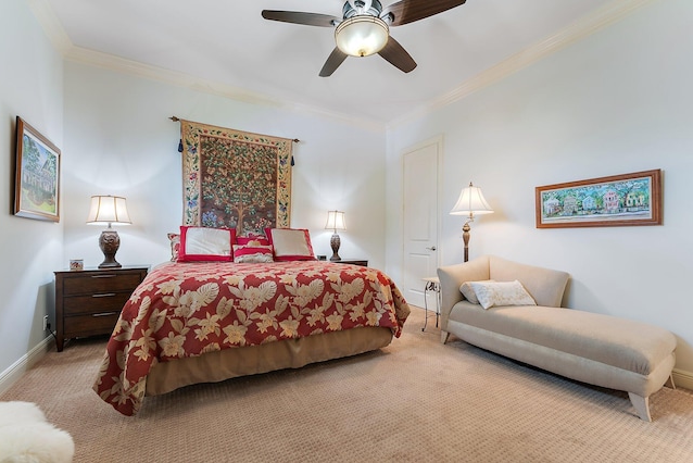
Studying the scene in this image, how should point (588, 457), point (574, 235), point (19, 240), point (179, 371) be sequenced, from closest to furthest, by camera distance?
point (588, 457)
point (179, 371)
point (19, 240)
point (574, 235)

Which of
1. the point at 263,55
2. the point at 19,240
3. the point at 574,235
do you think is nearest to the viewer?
the point at 19,240

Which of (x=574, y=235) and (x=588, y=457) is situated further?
(x=574, y=235)

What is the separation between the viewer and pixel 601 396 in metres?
1.94

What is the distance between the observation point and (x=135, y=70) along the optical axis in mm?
3300

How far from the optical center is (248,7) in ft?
8.06

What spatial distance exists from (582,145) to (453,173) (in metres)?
1.39

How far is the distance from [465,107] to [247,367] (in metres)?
3.62

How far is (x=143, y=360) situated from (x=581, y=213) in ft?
11.0

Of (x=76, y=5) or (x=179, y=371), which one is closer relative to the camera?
(x=179, y=371)

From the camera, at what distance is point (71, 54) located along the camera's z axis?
3038 millimetres

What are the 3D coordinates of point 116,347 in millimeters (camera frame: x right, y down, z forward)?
(-1290, 649, 1693)

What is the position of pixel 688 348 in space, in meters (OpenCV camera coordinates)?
(2.31, 0.79, 2.05)

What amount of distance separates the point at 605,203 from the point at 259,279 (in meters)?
2.78

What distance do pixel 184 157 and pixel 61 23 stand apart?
1435 mm

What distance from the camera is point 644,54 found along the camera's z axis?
229 centimetres

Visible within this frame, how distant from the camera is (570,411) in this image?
1.76 meters

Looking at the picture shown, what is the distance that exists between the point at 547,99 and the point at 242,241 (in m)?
3.44

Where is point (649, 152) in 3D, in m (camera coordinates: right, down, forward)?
(2.24, -0.58, 2.25)

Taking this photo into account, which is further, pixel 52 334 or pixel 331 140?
pixel 331 140

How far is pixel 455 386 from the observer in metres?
2.05

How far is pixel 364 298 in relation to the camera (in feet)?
8.05

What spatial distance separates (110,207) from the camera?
2903 millimetres
